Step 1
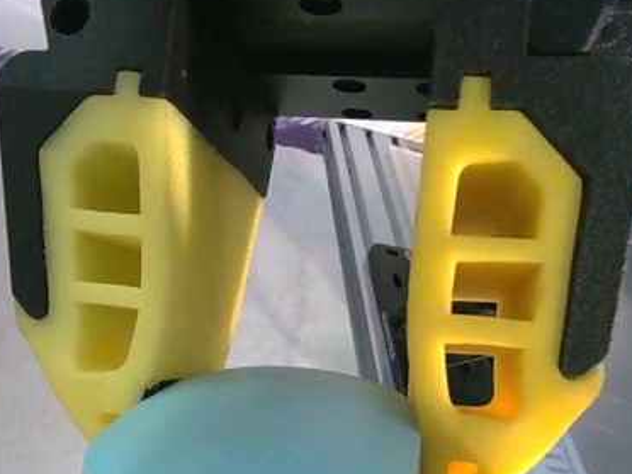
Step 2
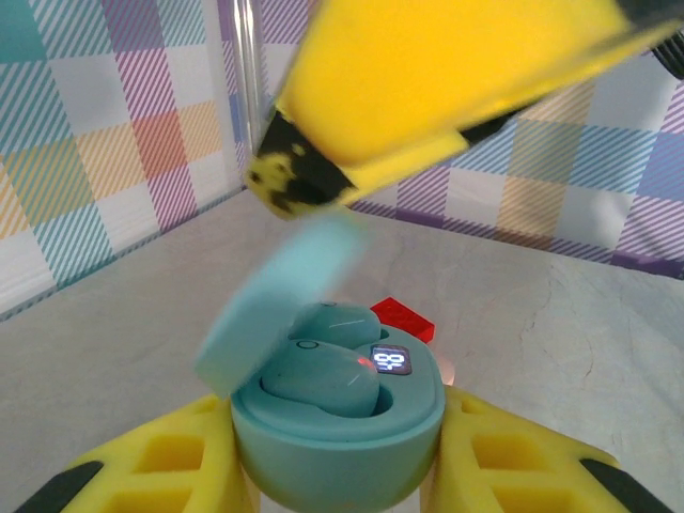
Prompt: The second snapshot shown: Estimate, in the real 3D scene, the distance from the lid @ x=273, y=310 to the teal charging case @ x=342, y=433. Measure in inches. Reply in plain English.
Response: distance from the lid @ x=273, y=310 to the teal charging case @ x=342, y=433 is roughly 0.8 inches

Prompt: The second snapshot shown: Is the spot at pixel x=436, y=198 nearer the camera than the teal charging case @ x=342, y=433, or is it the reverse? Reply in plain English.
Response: When the spot at pixel x=436, y=198 and the teal charging case @ x=342, y=433 are compared by distance to the camera, the closer is the teal charging case @ x=342, y=433.

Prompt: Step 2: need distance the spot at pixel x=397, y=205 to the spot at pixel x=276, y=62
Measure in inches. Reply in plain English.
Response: distance from the spot at pixel x=397, y=205 to the spot at pixel x=276, y=62 is roughly 13.2 inches

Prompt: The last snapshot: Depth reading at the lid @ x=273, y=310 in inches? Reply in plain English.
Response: From the lens, the lid @ x=273, y=310 is about 2.4 inches away.

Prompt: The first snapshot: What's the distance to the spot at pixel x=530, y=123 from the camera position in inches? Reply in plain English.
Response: The spot at pixel x=530, y=123 has a depth from the camera of 3.2 inches.

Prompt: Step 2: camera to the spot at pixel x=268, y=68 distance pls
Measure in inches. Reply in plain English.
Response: The spot at pixel x=268, y=68 lies at roughly 29.9 inches from the camera.

